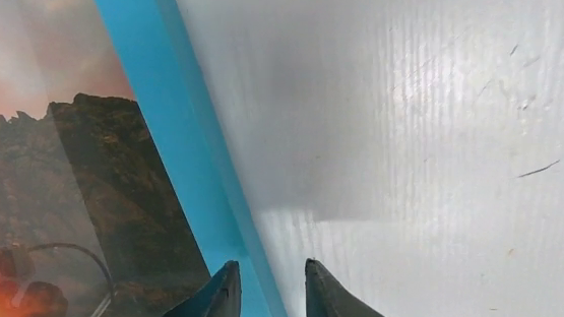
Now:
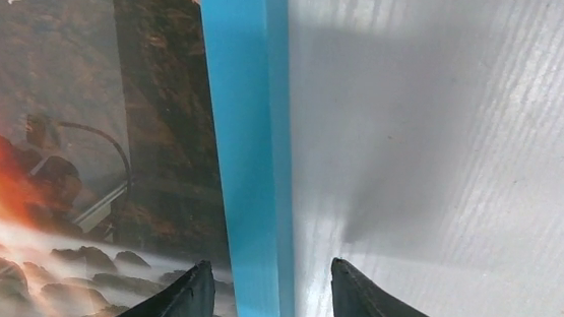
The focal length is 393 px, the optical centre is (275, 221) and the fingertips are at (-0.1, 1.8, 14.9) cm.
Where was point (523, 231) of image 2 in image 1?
[449, 197]
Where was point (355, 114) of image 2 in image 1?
[284, 147]
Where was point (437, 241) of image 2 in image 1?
[386, 227]
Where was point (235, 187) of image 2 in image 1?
[207, 234]
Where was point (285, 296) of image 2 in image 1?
[275, 310]
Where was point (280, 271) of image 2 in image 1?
[267, 294]
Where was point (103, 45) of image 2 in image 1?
[66, 155]
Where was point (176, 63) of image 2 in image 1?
[129, 151]
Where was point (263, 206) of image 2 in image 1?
[235, 242]
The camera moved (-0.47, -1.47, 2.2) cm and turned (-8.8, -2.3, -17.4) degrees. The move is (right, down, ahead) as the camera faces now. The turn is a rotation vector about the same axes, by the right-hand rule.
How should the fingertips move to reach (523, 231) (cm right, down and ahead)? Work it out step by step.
In image 1: (449, 197)
Lens distortion: small
With the camera's turn undone = (449, 197) rotated by (8.8, 2.3, 17.4) degrees = (478, 193)
Disparity in x = 478 - 523 = -45 px
Pixels from centre = 478 - 275 = 203 px
Depth = (focal length * move right - pixels from centre * move ahead) / disparity = (393 * (-0.47) - 203 * 2.2) / (-45) = (-184.71 - 446.6) / (-45) = -631.31 / (-45) = 14.0 cm
Right of the camera: about 9.0 cm
Down from the camera: about 0.3 cm
Offset = (right, down, depth) - fingertips = (9.0, 0.3, 14.0) - (-0.1, 1.8, 14.9) = (9.1, -1.5, -0.9) cm
Between the fingers? no
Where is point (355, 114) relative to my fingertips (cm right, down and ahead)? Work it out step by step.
In image 1: (284, 147)
Lens distortion: small
With the camera's turn undone = (284, 147) rotated by (8.8, 2.3, 17.4) degrees = (332, 92)
Disparity in x = 332 - 355 = -23 px
Pixels from centre = 332 - 275 = 57 px
Depth = (focal length * move right - pixels from centre * move ahead) / disparity = (393 * (-0.47) - 57 * 2.2) / (-23) = (-184.71 - 125.4) / (-23) = -310.11 / (-23) = 13.5 cm
Right of the camera = (x - centre x) * depth / focal length = (355 - 275) * 13.5 / 393 = 2.7 cm
Down from the camera = (y - centre y) * depth / focal length = (114 - 221) * 13.5 / 393 = -3.7 cm
Offset = (right, down, depth) - fingertips = (2.7, -3.7, 13.5) - (-0.1, 1.8, 14.9) = (2.8, -5.5, -1.4) cm
Between the fingers? no
